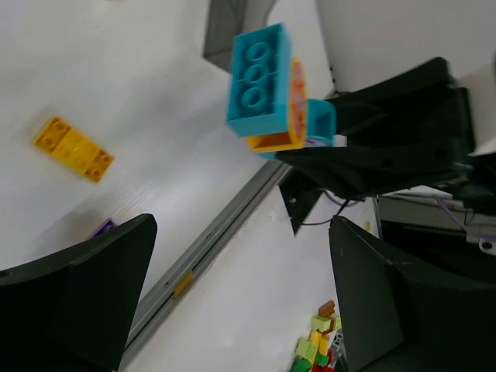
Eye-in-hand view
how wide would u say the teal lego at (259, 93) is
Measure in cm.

3.4 centimeters

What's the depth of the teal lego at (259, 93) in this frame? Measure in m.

0.171 meters

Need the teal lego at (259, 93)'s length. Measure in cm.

6.3 centimeters

